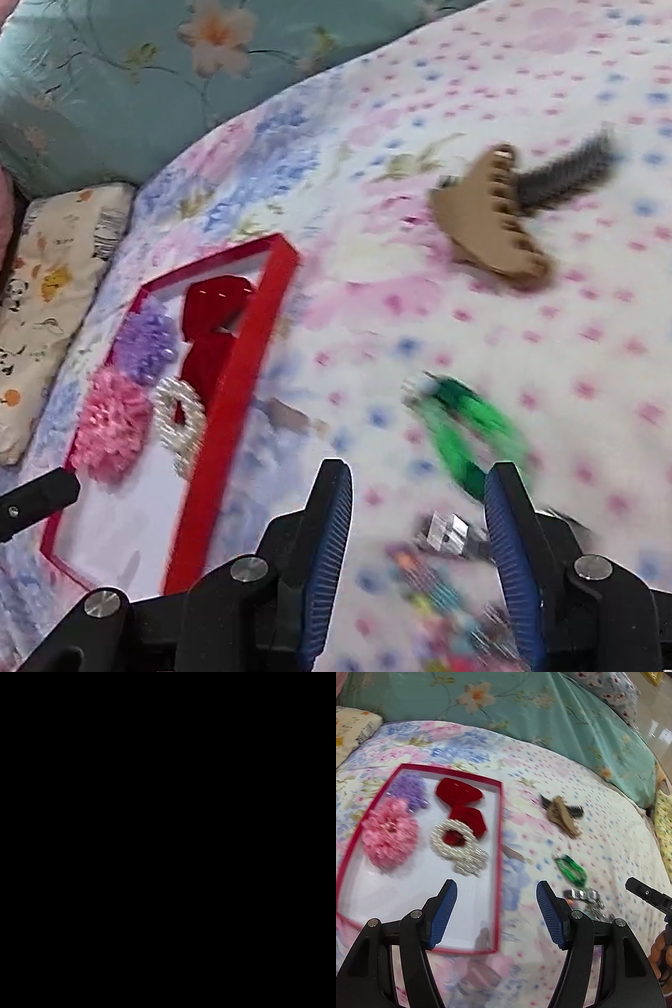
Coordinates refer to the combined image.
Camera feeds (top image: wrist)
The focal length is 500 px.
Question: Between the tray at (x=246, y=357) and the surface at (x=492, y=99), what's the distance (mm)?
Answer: 281 mm.

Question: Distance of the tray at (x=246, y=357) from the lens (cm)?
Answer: 33.2 cm.

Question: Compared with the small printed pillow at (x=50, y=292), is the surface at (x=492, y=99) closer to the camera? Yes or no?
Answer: Yes.

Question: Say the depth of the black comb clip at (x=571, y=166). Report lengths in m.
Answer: 0.272 m.

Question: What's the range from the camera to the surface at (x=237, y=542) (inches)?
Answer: 10.8 in.

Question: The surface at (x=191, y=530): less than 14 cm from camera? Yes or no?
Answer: No.

